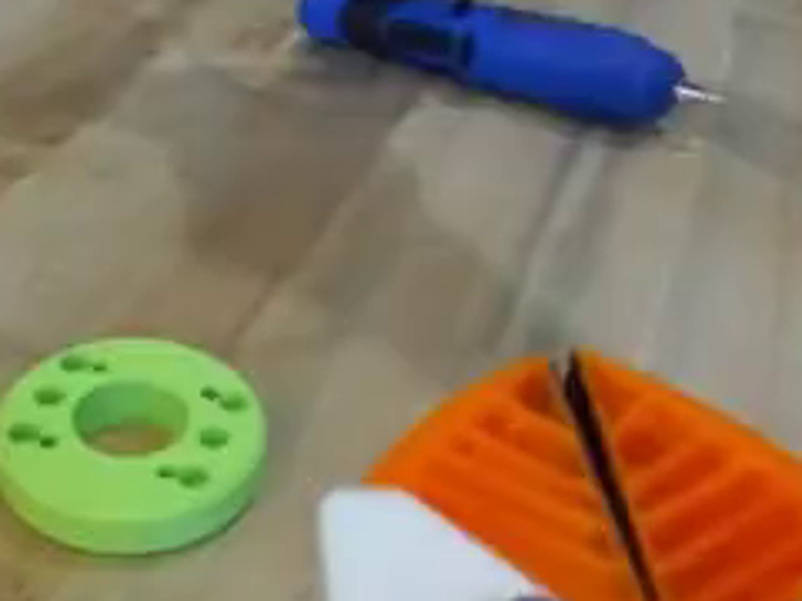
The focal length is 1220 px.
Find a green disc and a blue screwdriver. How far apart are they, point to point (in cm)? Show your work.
Green disc: at (128, 425), depth ≈ 41.3 cm
Blue screwdriver: at (566, 65), depth ≈ 60.5 cm
Offset in the image plane ≈ 25.6 cm
Depth offset = 60.5 − 41.3 = 19.2 cm
Straight-line distance = √(offset in the image plane² + depth offset²) = √(25.6² + 19.2²) = 32.0 cm
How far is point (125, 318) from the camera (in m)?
0.469
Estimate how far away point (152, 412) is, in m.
0.412
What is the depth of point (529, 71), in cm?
61.3
